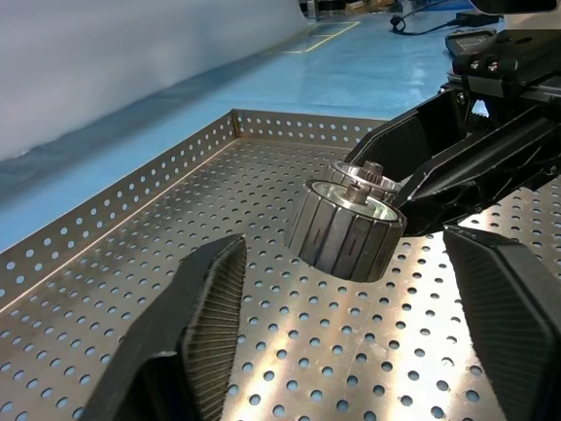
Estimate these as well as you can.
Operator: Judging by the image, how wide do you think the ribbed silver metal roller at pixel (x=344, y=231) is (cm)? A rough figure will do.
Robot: 3 cm
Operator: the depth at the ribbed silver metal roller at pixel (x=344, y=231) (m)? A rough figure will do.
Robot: 0.11 m
